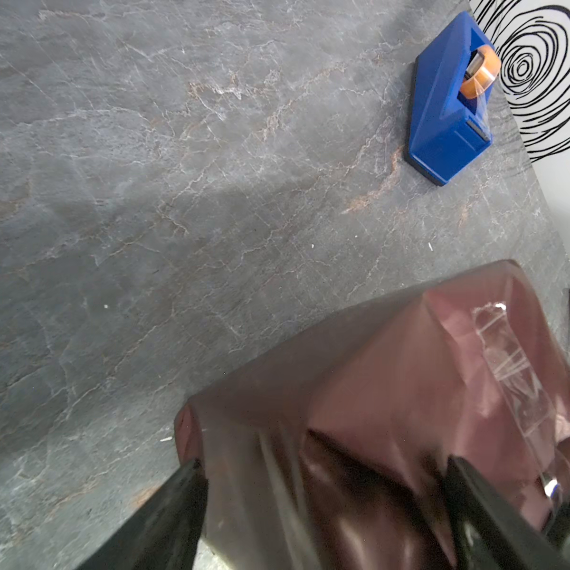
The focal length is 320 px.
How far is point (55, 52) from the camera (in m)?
0.177
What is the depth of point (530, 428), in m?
0.111
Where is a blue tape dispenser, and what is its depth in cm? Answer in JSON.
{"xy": [448, 108], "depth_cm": 30.7}
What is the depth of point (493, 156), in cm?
45.5
